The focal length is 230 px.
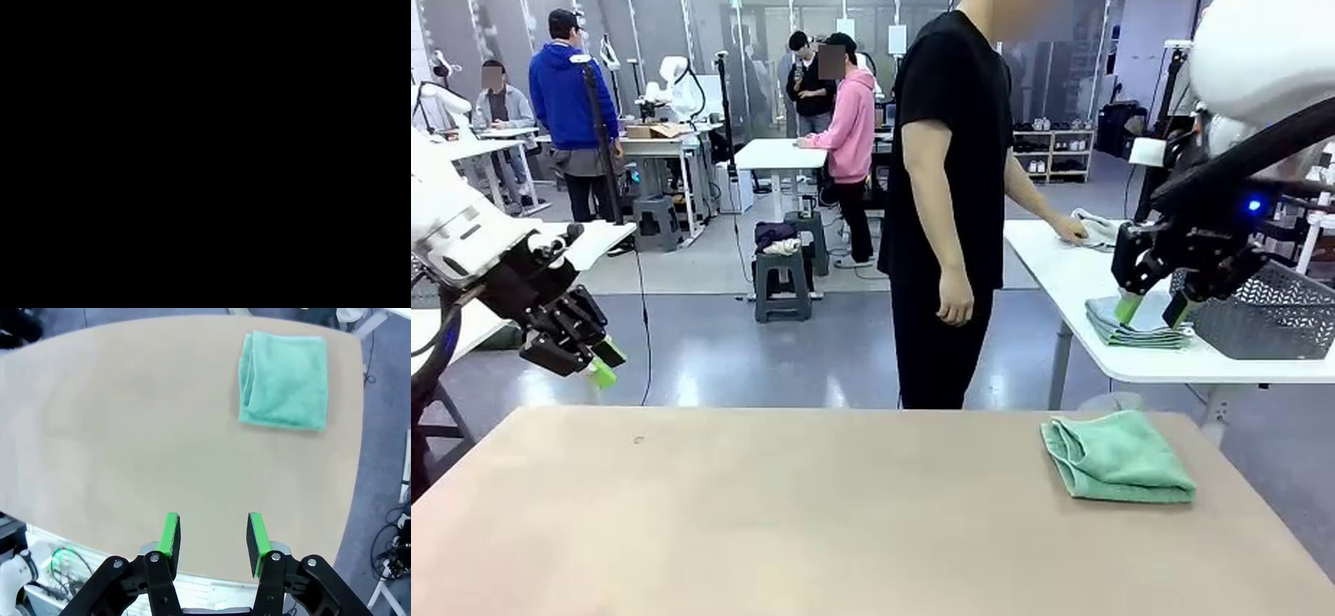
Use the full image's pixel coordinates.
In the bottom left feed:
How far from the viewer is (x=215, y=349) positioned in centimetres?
44.3

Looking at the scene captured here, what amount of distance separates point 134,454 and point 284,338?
1.332 ft

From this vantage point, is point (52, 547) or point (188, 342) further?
point (52, 547)

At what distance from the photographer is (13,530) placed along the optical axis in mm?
1494

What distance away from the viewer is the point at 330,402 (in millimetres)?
419

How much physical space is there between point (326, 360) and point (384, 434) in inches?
47.38

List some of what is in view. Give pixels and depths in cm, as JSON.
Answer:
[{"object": "towel", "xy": [282, 380], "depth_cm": 39.6}]

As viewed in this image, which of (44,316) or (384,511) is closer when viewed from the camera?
(384,511)

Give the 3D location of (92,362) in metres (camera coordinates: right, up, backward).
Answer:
(-0.283, 0.261, -0.491)

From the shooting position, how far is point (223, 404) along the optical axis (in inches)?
17.96

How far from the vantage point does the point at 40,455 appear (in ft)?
1.822

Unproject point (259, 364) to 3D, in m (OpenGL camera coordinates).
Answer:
(0.098, 0.189, -0.392)

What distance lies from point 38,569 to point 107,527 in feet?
1.569

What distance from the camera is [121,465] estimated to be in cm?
51.2

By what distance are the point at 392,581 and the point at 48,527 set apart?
2138mm

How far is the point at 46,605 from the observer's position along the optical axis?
0.771 m

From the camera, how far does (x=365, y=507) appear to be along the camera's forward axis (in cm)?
124.9

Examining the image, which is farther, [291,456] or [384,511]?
[384,511]
